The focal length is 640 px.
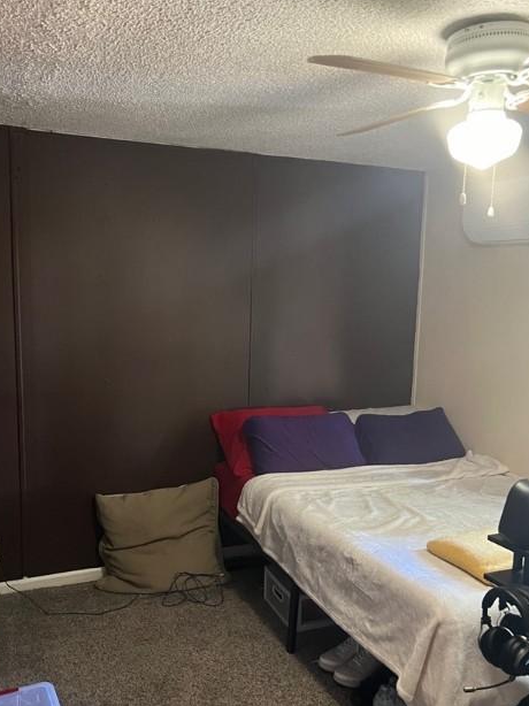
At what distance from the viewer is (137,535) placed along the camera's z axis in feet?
10.4

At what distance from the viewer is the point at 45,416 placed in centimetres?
309

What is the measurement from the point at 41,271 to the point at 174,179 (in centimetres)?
81

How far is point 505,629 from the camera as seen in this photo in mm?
1681

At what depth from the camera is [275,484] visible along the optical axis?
2902 mm

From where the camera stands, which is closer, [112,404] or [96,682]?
[96,682]

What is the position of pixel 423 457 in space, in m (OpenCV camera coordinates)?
(0.84, 0.55, 3.37)

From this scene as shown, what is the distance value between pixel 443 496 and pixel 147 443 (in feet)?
4.90

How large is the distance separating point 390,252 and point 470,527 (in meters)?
1.80

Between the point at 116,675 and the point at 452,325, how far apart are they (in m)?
2.49

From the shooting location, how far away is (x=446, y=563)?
213 centimetres

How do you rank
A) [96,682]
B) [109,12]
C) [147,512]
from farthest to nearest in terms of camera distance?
[147,512], [96,682], [109,12]

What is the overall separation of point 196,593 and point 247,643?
1.60ft

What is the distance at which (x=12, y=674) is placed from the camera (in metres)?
2.42

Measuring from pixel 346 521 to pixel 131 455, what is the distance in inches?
50.8

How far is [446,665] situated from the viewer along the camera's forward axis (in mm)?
1788

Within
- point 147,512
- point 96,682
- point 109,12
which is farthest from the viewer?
point 147,512

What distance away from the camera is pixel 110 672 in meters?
2.48

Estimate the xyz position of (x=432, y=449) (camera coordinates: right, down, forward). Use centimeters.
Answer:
(90, 51, 342)

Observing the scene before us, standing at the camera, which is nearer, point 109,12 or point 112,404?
point 109,12

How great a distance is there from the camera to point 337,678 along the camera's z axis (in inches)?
96.0

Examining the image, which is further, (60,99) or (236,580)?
(236,580)

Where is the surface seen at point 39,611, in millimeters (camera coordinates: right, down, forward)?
(-1048, 1204, 2906)
